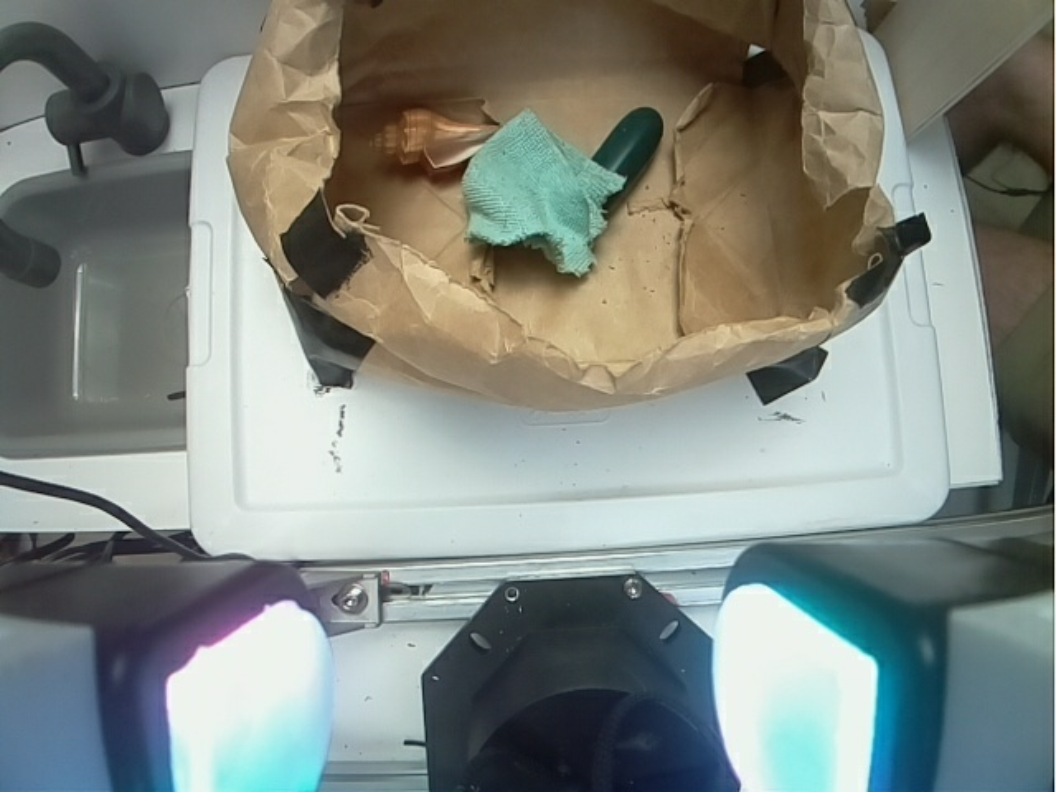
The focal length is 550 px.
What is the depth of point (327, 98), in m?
0.200
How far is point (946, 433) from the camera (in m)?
0.278
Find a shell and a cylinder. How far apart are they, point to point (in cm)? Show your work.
Shell: pixel (424, 137), depth ≈ 27.5 cm
Cylinder: pixel (631, 141), depth ≈ 27.7 cm
Difference across the image ≈ 10.6 cm
Depth difference = 27.7 − 27.5 = 0.2 cm
Total distance = √(difference across the image² + depth difference²) = √(10.6² + 0.2²) = 10.6 cm
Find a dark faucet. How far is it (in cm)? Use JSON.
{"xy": [101, 104], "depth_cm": 28.4}
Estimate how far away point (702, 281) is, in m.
0.284
